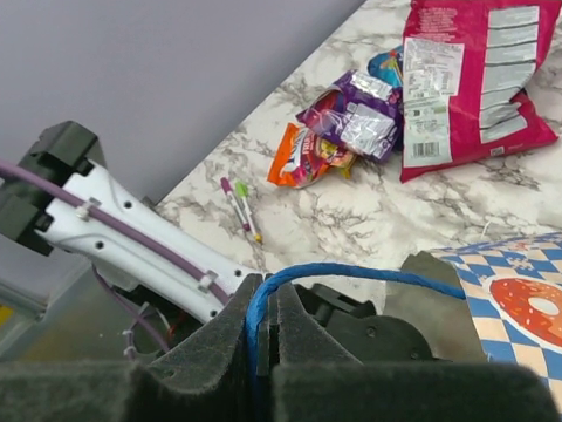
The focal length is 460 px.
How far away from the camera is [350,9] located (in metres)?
0.961

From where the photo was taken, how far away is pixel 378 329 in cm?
26.3

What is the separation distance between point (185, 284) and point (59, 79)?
1.893ft

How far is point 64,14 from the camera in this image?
0.710 m

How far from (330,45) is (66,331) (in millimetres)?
734

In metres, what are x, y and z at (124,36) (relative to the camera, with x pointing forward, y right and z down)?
(0.769, -0.258, -0.287)

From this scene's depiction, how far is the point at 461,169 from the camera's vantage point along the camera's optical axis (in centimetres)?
60.2

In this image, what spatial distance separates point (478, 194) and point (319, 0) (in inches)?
21.88

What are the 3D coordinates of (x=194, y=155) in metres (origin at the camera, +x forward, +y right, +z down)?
(0.941, -0.174, -0.112)

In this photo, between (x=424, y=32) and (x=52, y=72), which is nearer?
(x=424, y=32)

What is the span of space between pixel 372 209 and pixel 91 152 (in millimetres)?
408

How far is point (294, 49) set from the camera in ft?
3.100

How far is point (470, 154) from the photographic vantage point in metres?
0.571

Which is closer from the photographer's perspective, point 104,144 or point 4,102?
point 4,102

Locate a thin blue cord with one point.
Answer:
(344, 270)

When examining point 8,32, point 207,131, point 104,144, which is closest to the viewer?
point 8,32

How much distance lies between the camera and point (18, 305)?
856mm

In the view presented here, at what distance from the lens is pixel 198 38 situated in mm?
833
